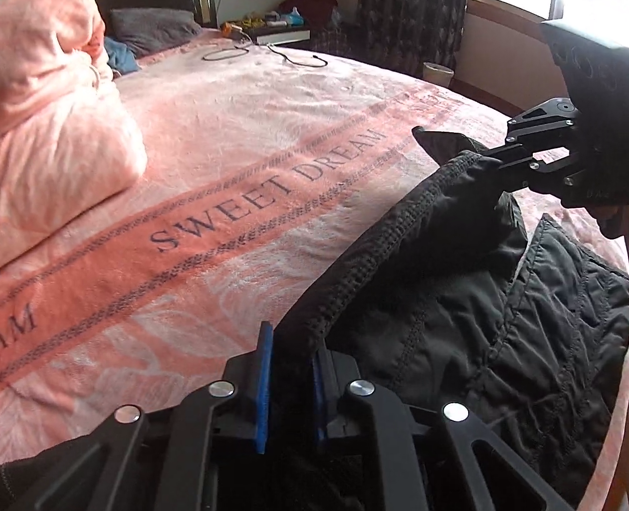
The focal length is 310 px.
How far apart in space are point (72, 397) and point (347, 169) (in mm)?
432

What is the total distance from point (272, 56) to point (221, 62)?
17.5cm

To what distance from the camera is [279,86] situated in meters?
0.666

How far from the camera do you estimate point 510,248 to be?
291mm

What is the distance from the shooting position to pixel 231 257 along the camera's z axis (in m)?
0.305

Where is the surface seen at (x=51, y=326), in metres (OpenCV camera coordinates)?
(-0.273, 0.077, 0.229)

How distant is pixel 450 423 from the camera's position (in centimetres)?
6.4

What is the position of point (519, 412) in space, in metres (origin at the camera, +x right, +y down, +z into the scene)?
(0.182, 0.135, 0.199)

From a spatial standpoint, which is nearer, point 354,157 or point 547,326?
point 547,326

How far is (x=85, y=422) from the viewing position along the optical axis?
0.178 m

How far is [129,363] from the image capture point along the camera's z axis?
0.221 metres

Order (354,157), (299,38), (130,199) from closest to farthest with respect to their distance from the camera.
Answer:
(130,199) → (354,157) → (299,38)

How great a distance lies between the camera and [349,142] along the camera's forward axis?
48.0 cm

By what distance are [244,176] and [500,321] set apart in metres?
0.359

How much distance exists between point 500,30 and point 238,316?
8.430 feet

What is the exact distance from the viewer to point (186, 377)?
220mm

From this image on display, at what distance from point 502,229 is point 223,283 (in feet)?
0.954

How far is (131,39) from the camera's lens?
0.908m

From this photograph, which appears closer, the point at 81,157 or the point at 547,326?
the point at 547,326

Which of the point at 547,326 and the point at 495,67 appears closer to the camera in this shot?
the point at 547,326

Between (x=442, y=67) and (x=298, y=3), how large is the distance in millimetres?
1101

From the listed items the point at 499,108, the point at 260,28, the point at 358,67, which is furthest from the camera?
the point at 499,108

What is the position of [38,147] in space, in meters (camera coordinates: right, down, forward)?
(-0.348, -0.139, 0.256)
